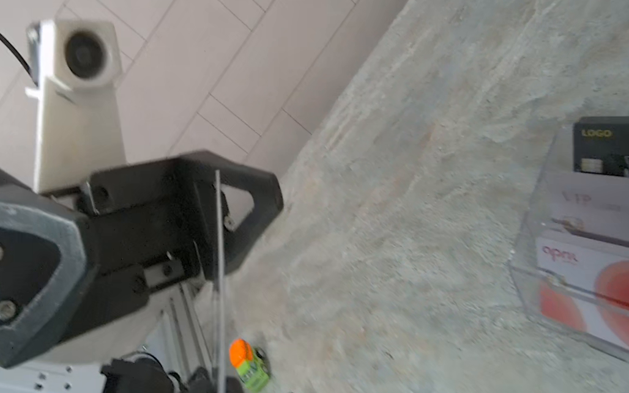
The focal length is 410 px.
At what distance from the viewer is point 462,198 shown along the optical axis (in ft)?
1.48

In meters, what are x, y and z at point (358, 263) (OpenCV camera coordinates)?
(0.043, 0.069, 0.501)

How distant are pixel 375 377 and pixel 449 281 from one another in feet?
0.35

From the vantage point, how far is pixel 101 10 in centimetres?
58.5

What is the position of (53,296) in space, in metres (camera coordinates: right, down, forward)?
(-0.097, 0.035, 0.138)

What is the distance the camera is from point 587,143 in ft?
1.06

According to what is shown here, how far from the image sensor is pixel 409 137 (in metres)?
0.55

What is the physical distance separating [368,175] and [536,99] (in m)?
0.19

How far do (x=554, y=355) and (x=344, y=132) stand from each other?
15.30 inches

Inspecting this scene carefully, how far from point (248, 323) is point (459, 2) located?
1.660 feet

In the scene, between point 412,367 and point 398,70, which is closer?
point 412,367

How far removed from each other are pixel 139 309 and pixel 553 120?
39.0 centimetres

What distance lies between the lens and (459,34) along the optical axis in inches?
22.97

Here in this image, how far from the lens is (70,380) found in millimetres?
406

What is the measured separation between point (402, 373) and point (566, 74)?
29.5 cm

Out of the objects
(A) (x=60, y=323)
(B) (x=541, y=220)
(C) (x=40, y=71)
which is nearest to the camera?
(A) (x=60, y=323)

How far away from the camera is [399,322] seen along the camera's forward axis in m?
0.43

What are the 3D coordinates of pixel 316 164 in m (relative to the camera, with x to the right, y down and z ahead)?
(-0.004, -0.048, 0.669)

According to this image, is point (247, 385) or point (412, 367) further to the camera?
point (247, 385)

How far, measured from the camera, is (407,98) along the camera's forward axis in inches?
23.16

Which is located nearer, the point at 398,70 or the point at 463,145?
the point at 463,145

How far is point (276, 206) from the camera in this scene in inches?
7.66

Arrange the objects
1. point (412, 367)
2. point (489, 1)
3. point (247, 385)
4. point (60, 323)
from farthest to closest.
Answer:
point (489, 1) → point (247, 385) → point (412, 367) → point (60, 323)
